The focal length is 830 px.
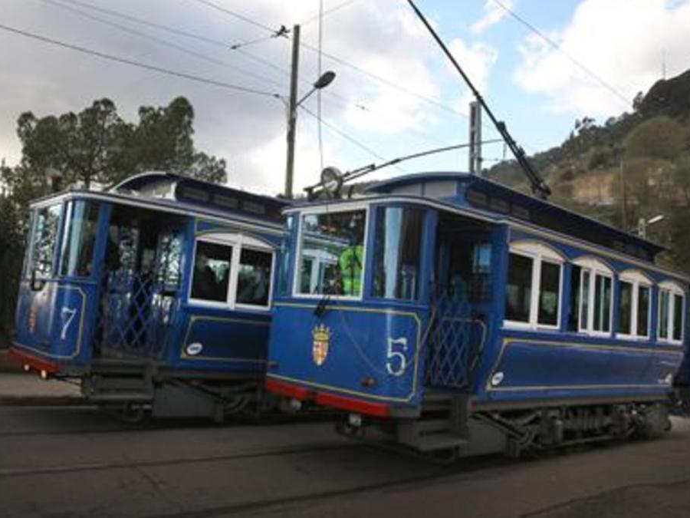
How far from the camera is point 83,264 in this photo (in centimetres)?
1098

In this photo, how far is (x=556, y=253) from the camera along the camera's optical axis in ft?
36.6

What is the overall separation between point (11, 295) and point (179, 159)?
9.33 meters

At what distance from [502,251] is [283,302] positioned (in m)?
2.75

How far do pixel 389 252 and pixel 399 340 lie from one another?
0.97 meters

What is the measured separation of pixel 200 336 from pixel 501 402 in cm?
443

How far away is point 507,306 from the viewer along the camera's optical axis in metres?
10.2

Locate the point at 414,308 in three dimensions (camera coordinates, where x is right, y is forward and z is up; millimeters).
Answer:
(751, 8969, -540)

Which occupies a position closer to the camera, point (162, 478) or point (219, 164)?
point (162, 478)

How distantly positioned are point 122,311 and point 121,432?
1757 millimetres

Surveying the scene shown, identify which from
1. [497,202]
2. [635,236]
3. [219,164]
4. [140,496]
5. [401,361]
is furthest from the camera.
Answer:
[219,164]

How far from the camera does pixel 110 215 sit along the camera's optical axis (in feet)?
37.0

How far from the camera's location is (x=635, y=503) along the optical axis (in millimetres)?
8876

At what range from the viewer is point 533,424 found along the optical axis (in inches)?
444

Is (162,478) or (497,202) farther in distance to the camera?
(497,202)

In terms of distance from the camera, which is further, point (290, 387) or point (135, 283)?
point (135, 283)

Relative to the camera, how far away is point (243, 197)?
509 inches

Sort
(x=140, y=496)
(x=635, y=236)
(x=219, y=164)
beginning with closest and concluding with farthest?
(x=140, y=496) → (x=635, y=236) → (x=219, y=164)

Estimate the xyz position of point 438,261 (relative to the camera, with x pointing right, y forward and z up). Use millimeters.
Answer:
(1187, 10481, -29)

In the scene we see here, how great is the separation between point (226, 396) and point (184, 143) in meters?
15.3

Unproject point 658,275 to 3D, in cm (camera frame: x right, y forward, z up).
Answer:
(545, 1449, -29)

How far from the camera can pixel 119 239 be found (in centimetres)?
1224

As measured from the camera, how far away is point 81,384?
435 inches
